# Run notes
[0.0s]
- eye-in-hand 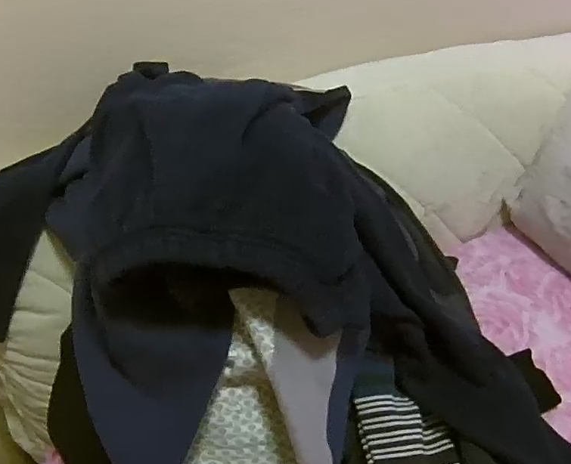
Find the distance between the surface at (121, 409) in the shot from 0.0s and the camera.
0.492m
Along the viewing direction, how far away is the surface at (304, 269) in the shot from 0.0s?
0.467m
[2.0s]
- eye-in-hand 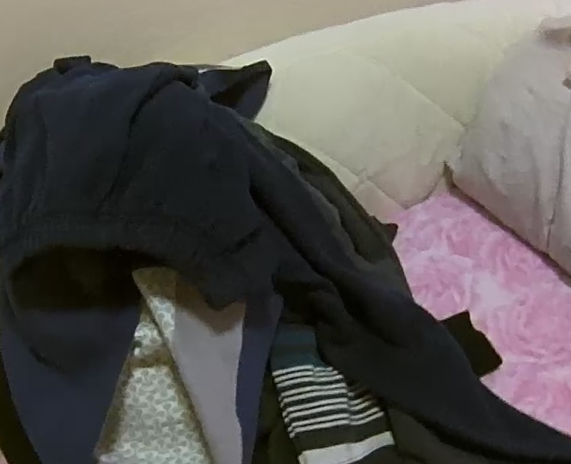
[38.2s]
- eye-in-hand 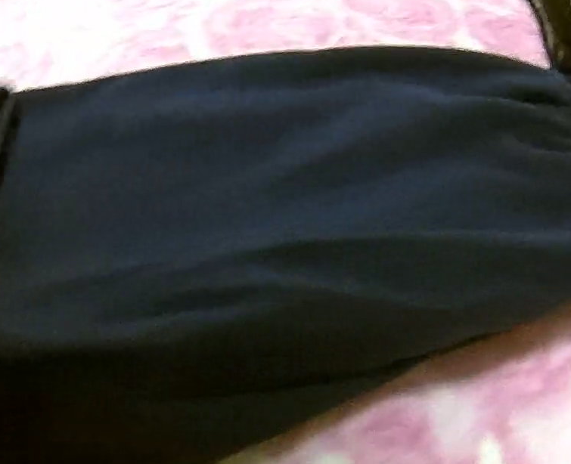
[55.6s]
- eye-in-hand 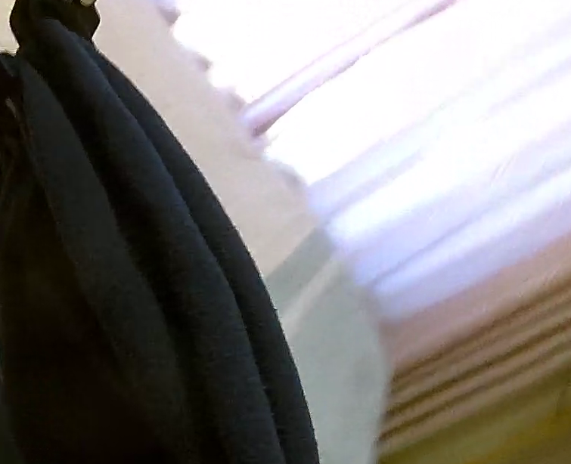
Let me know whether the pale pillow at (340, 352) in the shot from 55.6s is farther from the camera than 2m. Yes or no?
No
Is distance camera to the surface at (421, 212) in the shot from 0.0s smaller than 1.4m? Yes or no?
Yes
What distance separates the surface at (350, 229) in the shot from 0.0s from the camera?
0.507m
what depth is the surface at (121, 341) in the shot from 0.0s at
0.499m
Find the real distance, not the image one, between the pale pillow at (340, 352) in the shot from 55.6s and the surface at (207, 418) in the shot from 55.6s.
0.864m
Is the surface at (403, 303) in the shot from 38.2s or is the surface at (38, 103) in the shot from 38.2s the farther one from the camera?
The surface at (38, 103) in the shot from 38.2s
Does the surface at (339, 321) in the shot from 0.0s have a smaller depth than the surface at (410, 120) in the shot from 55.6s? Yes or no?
Yes
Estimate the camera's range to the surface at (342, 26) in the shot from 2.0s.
0.932m
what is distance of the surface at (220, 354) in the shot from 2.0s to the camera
0.488m
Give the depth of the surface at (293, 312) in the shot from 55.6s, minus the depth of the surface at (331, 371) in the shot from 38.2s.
0.669m
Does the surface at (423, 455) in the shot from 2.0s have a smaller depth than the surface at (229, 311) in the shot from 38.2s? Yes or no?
No
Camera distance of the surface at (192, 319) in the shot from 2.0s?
0.489m
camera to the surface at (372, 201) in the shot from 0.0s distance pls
0.575m
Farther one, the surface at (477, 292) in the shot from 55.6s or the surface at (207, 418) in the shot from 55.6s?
The surface at (477, 292) in the shot from 55.6s
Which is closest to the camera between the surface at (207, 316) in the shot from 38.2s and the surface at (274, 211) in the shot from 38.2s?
The surface at (207, 316) in the shot from 38.2s
